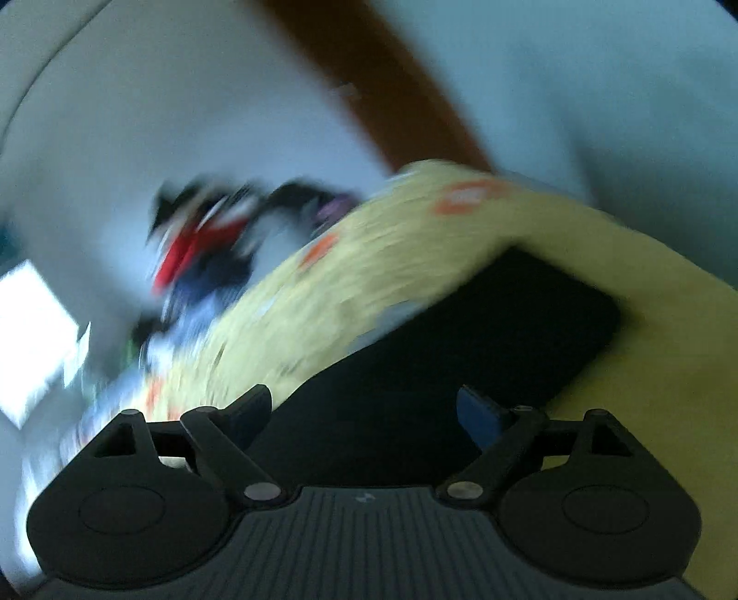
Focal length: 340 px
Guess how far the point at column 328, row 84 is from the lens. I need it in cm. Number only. 192.2
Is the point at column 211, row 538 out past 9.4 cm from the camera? No
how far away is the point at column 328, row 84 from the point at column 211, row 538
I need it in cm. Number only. 243.8
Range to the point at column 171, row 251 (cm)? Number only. 178.0
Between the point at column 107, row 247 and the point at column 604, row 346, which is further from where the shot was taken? point at column 107, row 247
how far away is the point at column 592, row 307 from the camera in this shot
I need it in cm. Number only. 16.5
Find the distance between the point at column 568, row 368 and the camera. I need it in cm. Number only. 15.8
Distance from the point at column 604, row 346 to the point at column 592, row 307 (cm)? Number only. 2.5
